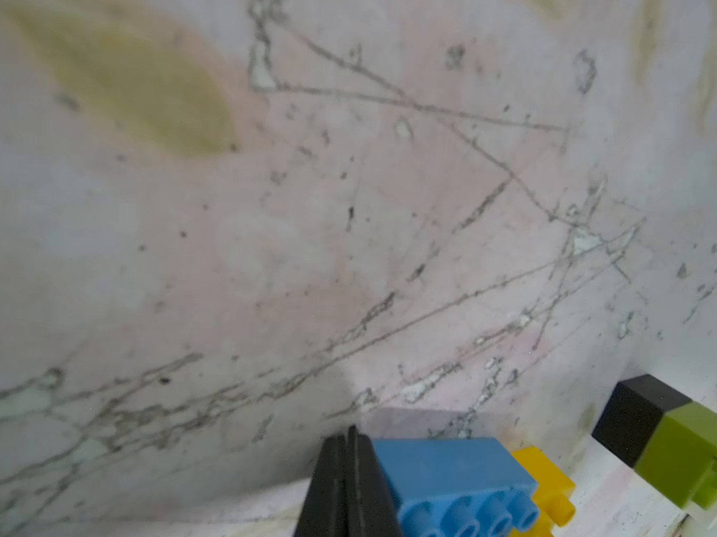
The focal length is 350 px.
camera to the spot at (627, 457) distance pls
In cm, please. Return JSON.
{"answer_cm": 16.9}
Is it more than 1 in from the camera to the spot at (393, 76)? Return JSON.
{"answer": true}
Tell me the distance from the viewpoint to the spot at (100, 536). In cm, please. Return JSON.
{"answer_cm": 7.2}
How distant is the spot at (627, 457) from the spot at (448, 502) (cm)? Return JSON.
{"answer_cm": 12.8}
